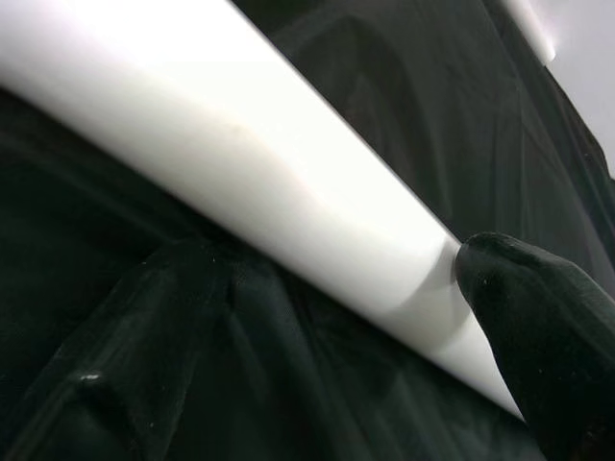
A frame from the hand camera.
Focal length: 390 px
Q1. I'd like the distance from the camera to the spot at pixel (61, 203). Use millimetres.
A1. It's roughly 80 millimetres from the lens.

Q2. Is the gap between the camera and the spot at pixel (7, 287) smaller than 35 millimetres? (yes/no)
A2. no

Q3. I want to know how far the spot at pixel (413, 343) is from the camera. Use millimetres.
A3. Maybe 114 millimetres.

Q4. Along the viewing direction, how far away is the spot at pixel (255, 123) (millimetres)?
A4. That's 75 millimetres.

